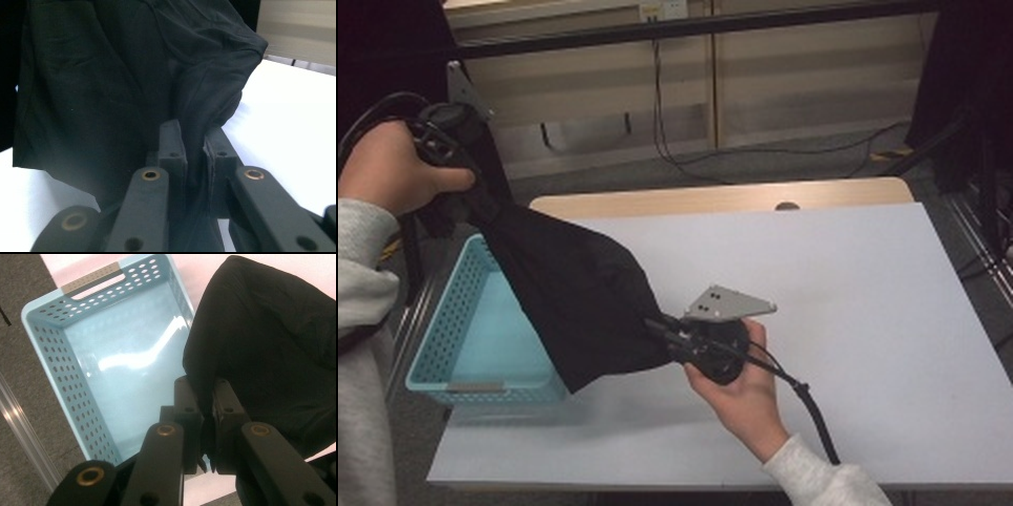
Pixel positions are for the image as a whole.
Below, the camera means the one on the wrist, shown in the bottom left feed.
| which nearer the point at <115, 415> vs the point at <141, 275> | The point at <141, 275> |
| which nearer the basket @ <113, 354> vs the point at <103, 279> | The point at <103, 279> |
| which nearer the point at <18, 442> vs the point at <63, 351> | The point at <63, 351> |
